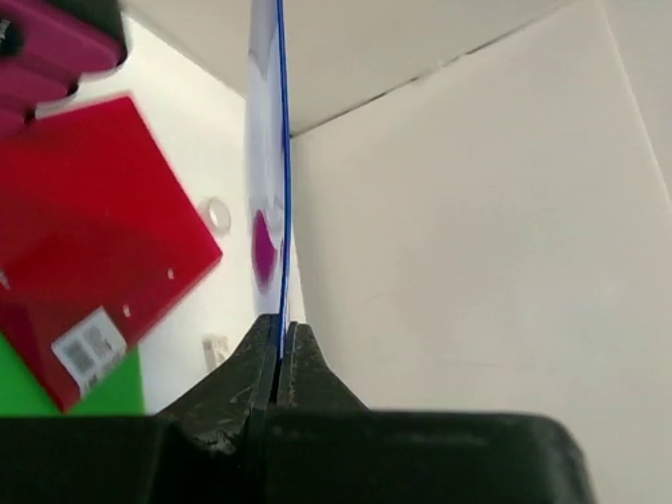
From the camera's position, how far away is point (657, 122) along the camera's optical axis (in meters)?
0.734

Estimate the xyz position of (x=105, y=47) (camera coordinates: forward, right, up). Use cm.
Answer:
(37.9, -16.9, 14.9)

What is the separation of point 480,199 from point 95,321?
1.953ft

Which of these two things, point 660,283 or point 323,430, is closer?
point 323,430

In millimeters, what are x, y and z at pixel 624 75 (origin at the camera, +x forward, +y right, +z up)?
(771, 406, 248)

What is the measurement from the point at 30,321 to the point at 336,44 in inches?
23.99

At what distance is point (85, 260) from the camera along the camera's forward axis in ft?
1.662

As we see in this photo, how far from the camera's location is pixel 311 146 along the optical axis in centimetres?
103.1

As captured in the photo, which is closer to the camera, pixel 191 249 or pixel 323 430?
pixel 323 430

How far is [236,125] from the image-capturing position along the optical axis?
2.852ft

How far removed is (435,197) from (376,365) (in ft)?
0.962

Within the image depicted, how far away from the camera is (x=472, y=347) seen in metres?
0.803

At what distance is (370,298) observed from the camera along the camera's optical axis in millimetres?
903

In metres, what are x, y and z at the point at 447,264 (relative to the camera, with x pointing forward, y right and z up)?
(0.849, 0.176, -0.021)

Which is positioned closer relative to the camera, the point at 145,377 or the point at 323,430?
the point at 323,430

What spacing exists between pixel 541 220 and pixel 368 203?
0.290m

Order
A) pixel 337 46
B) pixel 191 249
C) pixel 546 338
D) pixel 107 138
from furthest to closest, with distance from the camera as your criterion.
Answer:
pixel 337 46
pixel 546 338
pixel 191 249
pixel 107 138

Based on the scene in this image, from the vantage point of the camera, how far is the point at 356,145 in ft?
3.214

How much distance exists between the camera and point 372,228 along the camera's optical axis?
930 mm

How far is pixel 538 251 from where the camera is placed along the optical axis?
2.574 ft

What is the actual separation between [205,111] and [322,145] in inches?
11.01

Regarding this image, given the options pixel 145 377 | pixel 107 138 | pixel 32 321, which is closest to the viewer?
pixel 32 321

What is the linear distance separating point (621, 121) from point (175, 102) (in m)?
0.627
